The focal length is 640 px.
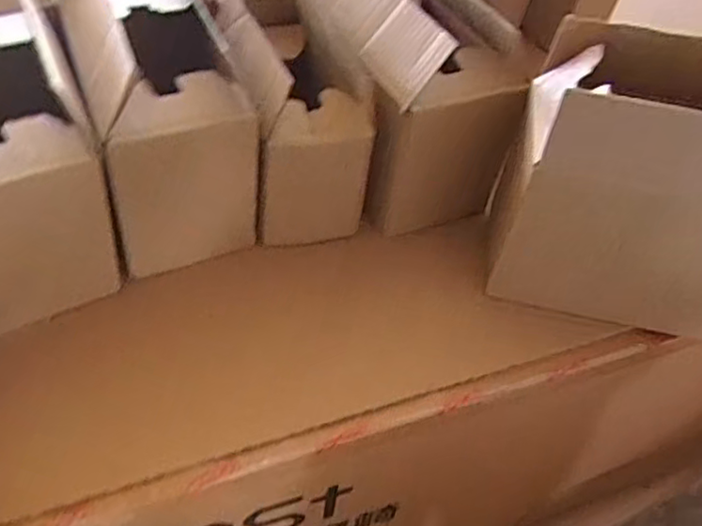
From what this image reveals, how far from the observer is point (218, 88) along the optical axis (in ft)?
1.770

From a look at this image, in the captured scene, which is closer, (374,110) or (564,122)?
(564,122)

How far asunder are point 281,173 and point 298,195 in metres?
0.033

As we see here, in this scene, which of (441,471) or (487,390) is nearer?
(487,390)

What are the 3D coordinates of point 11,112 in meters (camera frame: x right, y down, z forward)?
(-0.326, -0.145, 0.602)

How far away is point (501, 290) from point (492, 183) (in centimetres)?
12.8

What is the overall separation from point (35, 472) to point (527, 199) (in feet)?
1.562

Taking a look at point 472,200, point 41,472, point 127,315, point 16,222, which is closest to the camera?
point 16,222

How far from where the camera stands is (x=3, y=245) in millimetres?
475

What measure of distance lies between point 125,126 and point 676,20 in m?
1.234

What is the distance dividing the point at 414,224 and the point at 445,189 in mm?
52

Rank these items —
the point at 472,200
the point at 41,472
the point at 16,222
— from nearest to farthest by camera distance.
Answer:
1. the point at 16,222
2. the point at 41,472
3. the point at 472,200

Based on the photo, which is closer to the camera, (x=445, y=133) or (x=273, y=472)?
(x=273, y=472)

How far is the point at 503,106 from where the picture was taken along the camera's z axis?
1.965ft

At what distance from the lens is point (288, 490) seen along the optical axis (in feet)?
1.764

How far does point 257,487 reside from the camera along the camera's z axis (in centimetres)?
51.6

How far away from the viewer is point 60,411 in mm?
558

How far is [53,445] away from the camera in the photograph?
0.548 meters

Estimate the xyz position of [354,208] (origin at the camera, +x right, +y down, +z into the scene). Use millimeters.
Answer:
(3, -54, 644)

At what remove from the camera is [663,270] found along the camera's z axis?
1.864ft

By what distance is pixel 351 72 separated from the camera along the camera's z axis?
0.588m

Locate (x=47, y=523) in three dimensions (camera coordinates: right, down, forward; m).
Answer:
(-0.220, 0.189, 0.441)

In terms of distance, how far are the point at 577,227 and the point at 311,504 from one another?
0.338 meters
